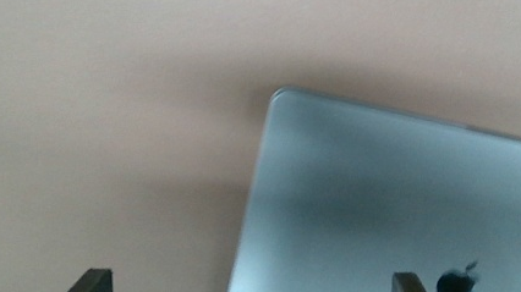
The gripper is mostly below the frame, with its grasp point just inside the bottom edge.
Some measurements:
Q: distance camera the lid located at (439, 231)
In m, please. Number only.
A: 0.321
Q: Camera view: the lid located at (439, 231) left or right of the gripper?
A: right
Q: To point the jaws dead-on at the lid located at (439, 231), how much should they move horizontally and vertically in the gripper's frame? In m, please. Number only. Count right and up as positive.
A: 0.116, -0.039
